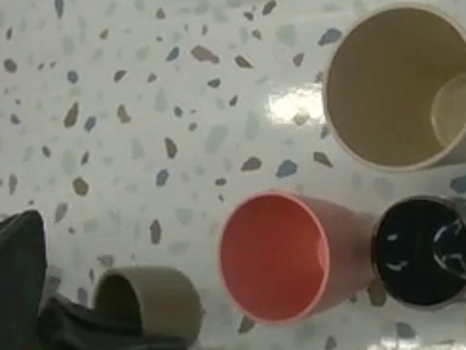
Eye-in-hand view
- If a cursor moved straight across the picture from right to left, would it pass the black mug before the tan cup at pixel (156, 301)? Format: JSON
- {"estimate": "yes"}
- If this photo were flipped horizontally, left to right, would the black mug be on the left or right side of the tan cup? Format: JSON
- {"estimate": "left"}
